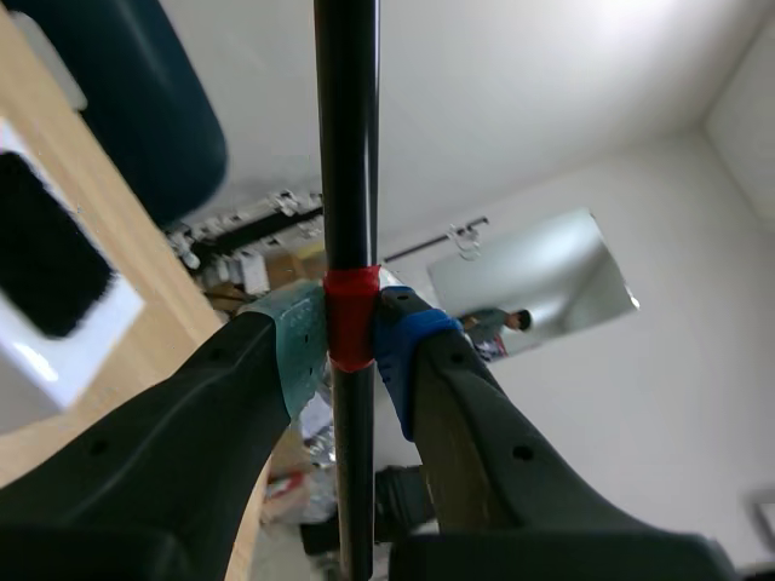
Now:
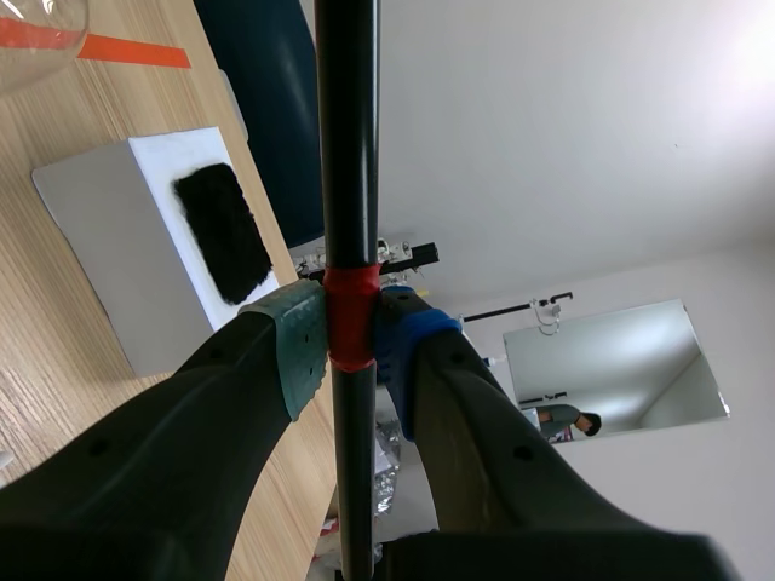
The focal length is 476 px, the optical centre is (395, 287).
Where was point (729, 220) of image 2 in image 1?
[622, 122]
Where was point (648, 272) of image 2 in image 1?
[554, 183]
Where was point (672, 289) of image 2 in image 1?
[578, 196]
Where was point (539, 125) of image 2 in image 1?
[430, 44]
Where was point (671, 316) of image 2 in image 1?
[579, 223]
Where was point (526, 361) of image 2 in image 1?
[451, 288]
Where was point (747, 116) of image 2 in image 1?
[629, 15]
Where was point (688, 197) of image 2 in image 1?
[583, 104]
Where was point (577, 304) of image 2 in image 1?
[493, 227]
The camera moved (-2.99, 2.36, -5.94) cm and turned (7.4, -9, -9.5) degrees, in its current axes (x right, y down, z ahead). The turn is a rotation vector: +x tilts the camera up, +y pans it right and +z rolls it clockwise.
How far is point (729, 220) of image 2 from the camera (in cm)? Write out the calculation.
Match in image 1: (622, 122)
Lens distortion: small
Without the rotation = (622, 122) rotated by (-7.4, 9, 9.5) degrees = (734, 224)
Disparity in x = 734 − 729 = 5 px, too small to triangulate
Depth by eye ≈ 240.2 cm
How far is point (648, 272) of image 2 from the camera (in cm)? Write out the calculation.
Match in image 1: (554, 183)
Lens distortion: small
Without the rotation = (554, 183) rotated by (-7.4, 9, 9.5) degrees = (650, 276)
Disparity in y = 276 − 272 = 4 px, too small to triangulate
Depth by eye ≈ 277.0 cm
